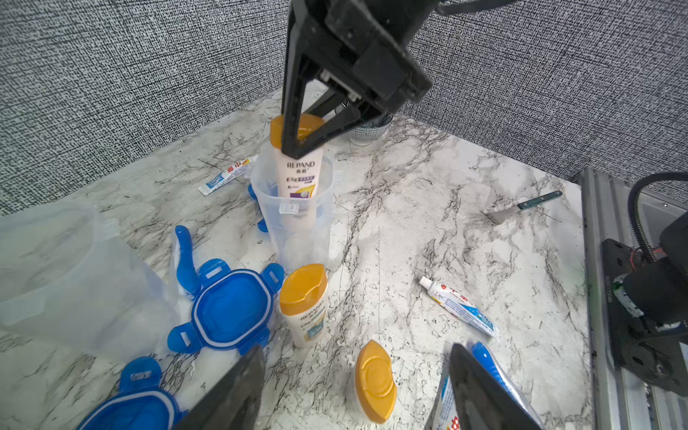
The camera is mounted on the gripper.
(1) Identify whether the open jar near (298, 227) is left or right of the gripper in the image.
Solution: left
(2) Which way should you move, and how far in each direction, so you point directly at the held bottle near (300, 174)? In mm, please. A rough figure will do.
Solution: 43 to the left; 29 up
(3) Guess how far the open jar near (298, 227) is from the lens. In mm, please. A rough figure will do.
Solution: 221
